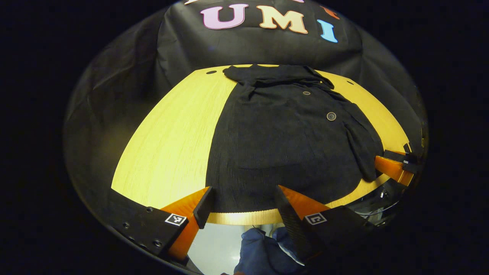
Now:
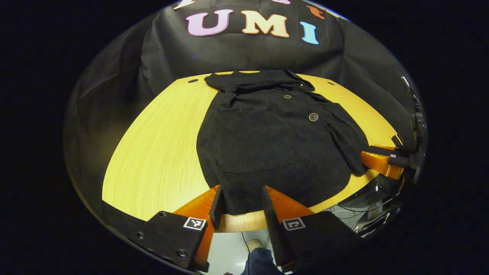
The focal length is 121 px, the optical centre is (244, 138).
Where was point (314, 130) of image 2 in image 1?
[330, 130]
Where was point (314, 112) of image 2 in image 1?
[332, 111]
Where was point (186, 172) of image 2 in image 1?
[201, 163]
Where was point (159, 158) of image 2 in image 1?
[175, 148]
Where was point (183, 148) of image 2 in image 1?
[200, 139]
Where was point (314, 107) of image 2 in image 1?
[332, 106]
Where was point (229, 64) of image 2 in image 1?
[247, 57]
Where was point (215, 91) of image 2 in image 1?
[234, 84]
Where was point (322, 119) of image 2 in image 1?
[340, 119]
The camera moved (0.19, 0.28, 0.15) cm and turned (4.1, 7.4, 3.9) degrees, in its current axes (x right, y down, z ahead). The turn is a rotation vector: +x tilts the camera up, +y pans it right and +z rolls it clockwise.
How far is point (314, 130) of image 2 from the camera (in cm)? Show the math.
Same point in image 1: (330, 130)
Lens distortion: too large to triangulate
Estimated depth ≈ 20.0 cm
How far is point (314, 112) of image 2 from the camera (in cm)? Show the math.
Same point in image 1: (332, 111)
Lens distortion: too large to triangulate
Estimated depth ≈ 23.4 cm
